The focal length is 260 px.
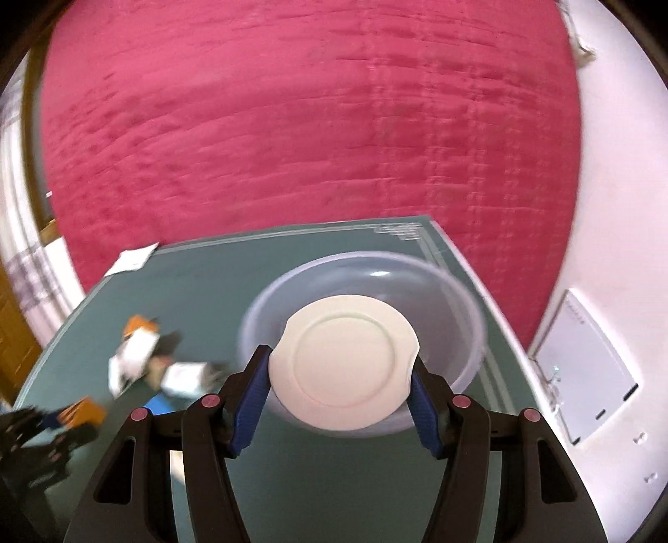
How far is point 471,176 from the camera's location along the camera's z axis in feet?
1.487

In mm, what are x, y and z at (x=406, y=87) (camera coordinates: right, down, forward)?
(133, -366, 365)

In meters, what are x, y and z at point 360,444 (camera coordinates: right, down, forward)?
(0.019, 0.120, 0.164)

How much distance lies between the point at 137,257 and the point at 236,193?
304mm

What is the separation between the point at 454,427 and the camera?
0.065 m

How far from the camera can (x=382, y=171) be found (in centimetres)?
46.6

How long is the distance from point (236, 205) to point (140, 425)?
51.6cm

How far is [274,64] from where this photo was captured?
13.49 inches

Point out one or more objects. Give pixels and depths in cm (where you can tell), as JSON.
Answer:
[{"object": "white wall", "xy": [606, 209]}, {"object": "white panel", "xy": [585, 368]}, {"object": "round white disc", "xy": [343, 361], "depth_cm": 10.5}, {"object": "clear plastic bowl", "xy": [455, 301]}]

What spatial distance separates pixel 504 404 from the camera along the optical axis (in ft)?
0.540

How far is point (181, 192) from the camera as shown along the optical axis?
0.481m

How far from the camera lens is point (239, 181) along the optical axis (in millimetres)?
478

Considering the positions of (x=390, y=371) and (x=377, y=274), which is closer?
(x=390, y=371)

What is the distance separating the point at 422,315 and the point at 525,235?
480 millimetres

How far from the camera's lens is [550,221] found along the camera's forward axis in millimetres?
481

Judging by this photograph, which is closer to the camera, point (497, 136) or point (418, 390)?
point (418, 390)

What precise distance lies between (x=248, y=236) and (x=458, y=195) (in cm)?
44.6

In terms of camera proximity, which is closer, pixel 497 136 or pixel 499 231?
pixel 497 136
